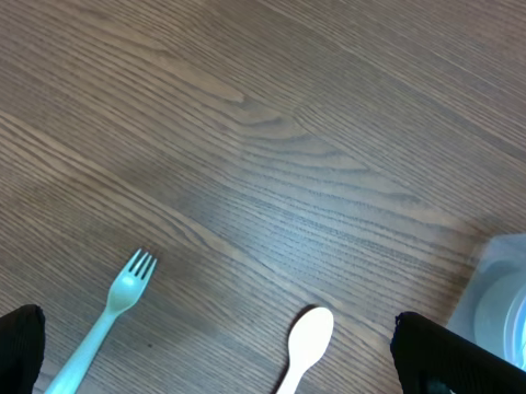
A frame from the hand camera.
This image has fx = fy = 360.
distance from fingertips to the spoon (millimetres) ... 238
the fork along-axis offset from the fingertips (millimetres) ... 165
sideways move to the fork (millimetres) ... 75 left
